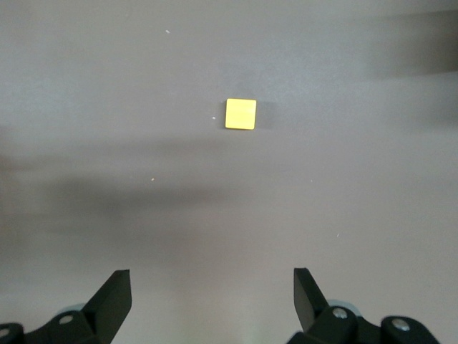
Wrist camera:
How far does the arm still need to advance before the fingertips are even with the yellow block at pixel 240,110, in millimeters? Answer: 326
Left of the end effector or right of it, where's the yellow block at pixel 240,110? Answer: right
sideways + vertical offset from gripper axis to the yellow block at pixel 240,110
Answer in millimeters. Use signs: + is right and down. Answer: (31, -129)
